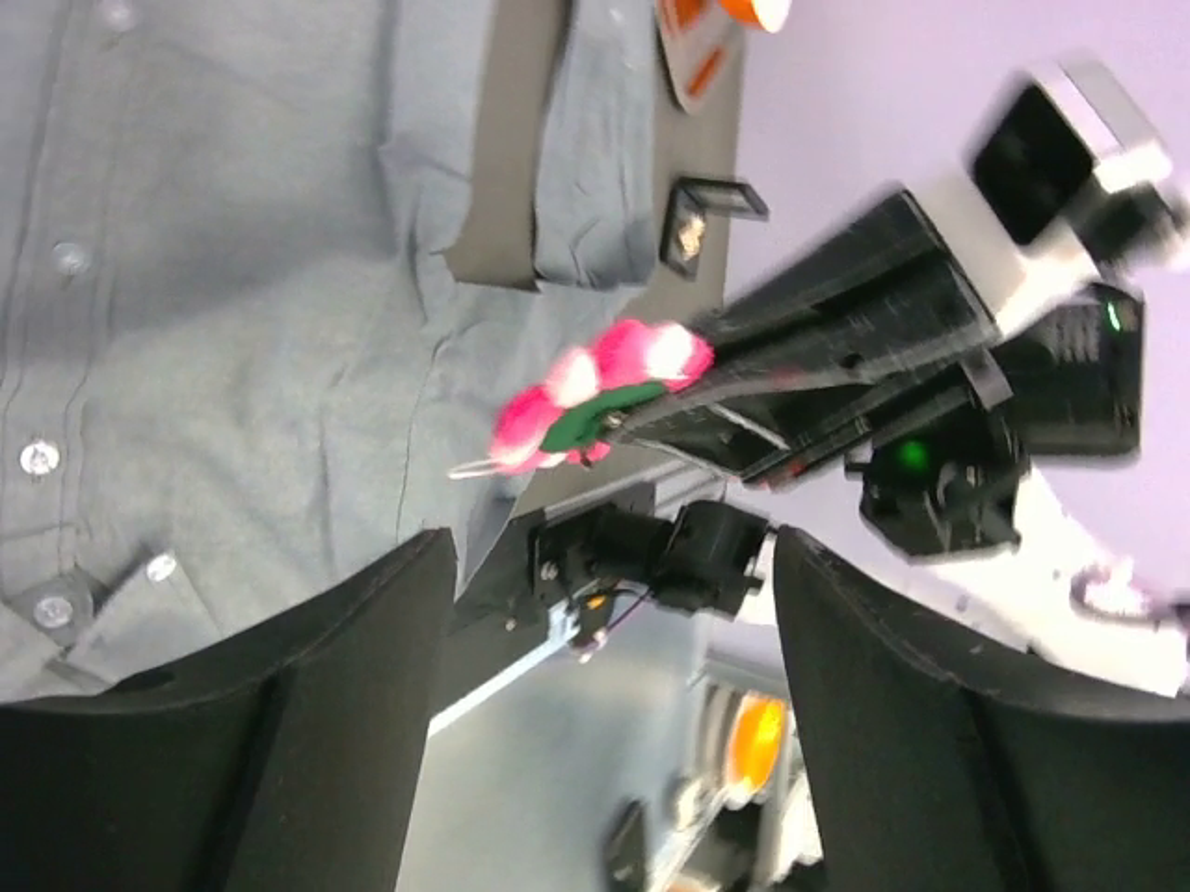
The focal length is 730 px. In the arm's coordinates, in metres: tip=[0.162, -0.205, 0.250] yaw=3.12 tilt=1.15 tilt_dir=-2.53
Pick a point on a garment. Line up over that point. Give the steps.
Garment: at (253, 370)
Going straight down, the gripper lands at: (57, 410)
Offset right in the image: about 0.077 m
Offset up in the image: about 0.001 m
Image right, in the arm's axes = (cos(yaw), sin(yaw)) = (cos(3.12), sin(3.12)) = (-1.000, 0.022)
Image up, in the arm's axes = (-sin(yaw), cos(yaw)) = (-0.022, -1.000)
Move = offset right * image right + offset up * image up = 0.077 * (-1.000, 0.022) + 0.001 * (-0.022, -1.000) = (-0.077, 0.001) m
Target = tip + move = (0.162, -0.205) + (-0.077, 0.001) = (0.085, -0.204) m
Distance to move = sqrt((-0.077)^2 + 0.001^2) = 0.077 m
Lined up before moving (within 0.02 m)? 0.077 >= 0.02, so no
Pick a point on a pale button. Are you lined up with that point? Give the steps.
Pale button: at (39, 456)
Going straight down, the gripper lands at: (57, 410)
Offset right in the image: about -0.006 m
Offset up in the image: about -0.017 m
Image right, in the arm's axes = (cos(yaw), sin(yaw)) = (cos(3.12), sin(3.12)) = (-1.000, 0.022)
Image up, in the arm's axes = (-sin(yaw), cos(yaw)) = (-0.022, -1.000)
Move = offset right * image right + offset up * image up = -0.006 * (-1.000, 0.022) + (-0.017) * (-0.022, -1.000) = (0.006, 0.017) m
Target = tip + move = (0.162, -0.205) + (0.006, 0.017) = (0.168, -0.188) m
Distance to move = sqrt(0.006^2 + 0.017^2) = 0.018 m
Lined up (within 0.02 m)? 0.018 < 0.02, so yes
